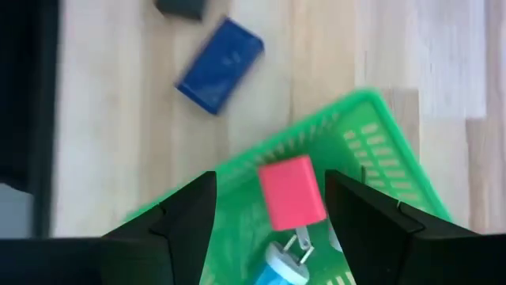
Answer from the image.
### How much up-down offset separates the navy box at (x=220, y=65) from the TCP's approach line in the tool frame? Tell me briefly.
You need 1.6 in up.

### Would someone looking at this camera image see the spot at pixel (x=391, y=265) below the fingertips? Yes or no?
Yes.

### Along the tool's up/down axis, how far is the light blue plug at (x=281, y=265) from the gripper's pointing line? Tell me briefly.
3.2 in down.

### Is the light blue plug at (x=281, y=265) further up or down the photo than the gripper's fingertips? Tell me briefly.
In the photo, the light blue plug at (x=281, y=265) appears further down.

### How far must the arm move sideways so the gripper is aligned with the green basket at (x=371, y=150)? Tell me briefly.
It's 2.5 in right.

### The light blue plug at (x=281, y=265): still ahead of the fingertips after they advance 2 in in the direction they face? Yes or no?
No.

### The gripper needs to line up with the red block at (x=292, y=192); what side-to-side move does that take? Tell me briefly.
Looks like 0.5 in right.

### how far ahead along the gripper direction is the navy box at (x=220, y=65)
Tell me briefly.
Looks like 3.8 in.

